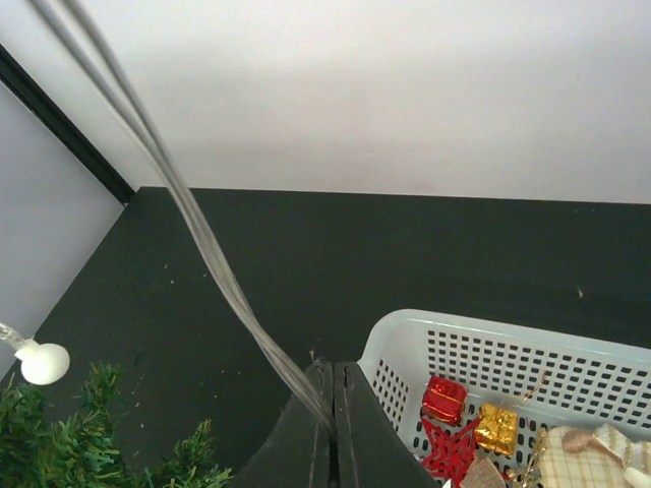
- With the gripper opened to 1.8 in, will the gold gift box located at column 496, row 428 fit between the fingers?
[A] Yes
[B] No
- A
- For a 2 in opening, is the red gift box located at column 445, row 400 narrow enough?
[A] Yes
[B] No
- A
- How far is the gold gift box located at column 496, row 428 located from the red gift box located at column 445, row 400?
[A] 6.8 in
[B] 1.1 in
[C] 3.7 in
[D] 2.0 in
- D
